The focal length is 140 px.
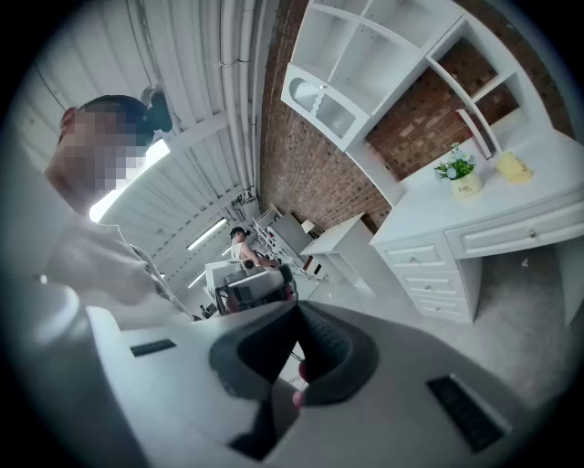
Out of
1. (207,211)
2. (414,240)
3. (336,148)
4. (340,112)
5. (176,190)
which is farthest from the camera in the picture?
(207,211)

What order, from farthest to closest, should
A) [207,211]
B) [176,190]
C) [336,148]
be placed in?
[207,211], [176,190], [336,148]

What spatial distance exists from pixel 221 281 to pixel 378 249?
76.5cm

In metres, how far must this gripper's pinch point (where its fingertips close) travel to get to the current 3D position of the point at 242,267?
0.160

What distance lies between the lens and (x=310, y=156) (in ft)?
4.870

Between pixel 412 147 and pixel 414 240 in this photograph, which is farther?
pixel 412 147

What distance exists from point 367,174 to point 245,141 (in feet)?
5.738

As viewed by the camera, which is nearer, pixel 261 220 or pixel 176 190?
pixel 176 190

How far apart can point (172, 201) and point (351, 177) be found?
2.789m

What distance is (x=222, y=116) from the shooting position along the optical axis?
1.366 m

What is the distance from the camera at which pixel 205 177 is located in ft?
7.013

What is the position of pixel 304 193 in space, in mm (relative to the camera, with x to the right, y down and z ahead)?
(126, -622, 2083)

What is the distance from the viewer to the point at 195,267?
13.454 ft

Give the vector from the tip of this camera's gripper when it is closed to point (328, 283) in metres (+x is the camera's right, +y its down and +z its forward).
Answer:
(0.551, 0.784, 2.075)

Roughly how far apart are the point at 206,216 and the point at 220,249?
2.075 meters

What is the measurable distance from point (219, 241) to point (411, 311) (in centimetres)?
504.5

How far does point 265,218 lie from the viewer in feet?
11.252

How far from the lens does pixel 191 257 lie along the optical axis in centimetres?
365.7

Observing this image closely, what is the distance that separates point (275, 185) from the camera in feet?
8.603

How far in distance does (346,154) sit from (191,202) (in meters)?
2.806

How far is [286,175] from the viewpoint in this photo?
2.115 metres

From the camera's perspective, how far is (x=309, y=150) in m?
1.422

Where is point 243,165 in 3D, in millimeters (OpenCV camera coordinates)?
(-902, -1150, 2124)

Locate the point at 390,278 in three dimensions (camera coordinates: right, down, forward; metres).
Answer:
(1.003, 0.479, 1.269)

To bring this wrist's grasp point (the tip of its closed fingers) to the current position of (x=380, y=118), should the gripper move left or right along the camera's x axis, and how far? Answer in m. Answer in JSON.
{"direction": "right", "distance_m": 0.557}

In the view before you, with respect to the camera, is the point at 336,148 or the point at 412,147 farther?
the point at 336,148

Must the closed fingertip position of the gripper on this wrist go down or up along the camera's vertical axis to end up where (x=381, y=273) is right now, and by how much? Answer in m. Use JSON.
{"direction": "down", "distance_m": 0.375}
